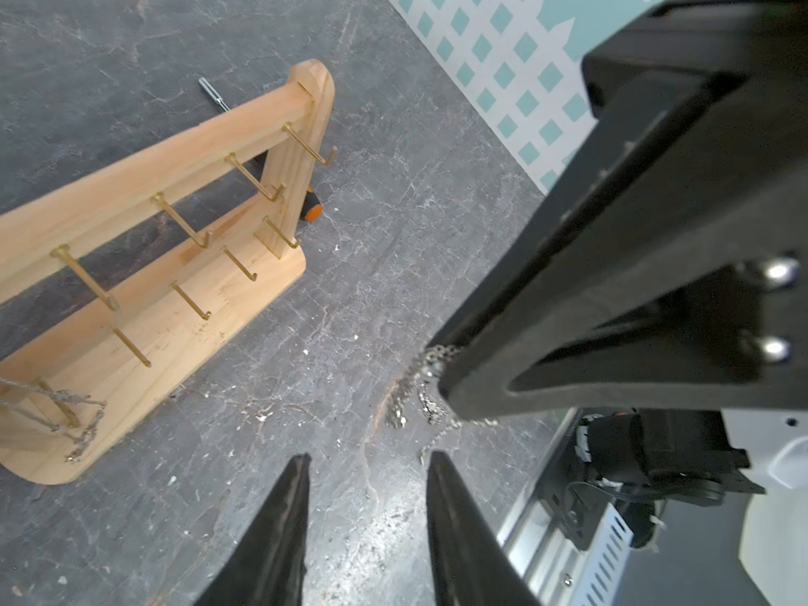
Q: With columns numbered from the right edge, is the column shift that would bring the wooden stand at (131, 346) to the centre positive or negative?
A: negative
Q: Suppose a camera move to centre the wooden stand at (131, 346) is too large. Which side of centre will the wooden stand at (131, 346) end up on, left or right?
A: right
